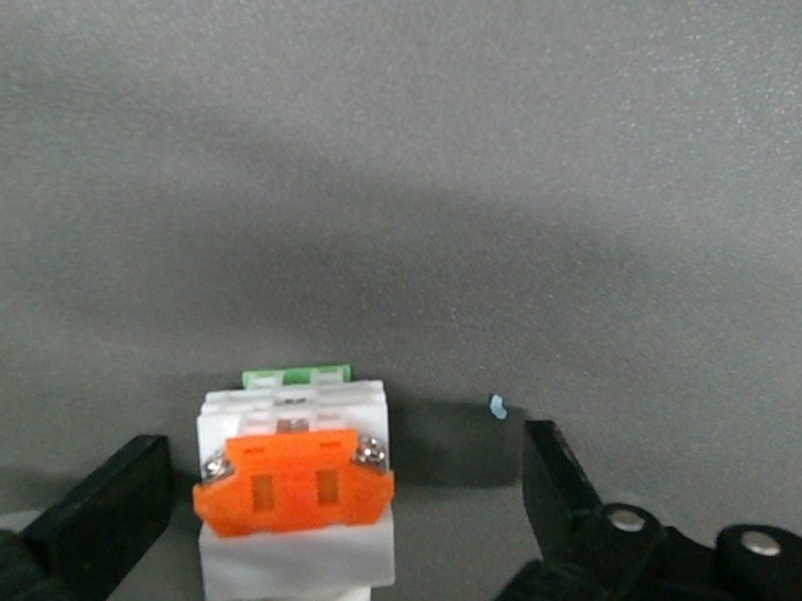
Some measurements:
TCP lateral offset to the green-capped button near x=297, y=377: Left: 10 millimetres
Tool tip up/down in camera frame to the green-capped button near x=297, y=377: Up
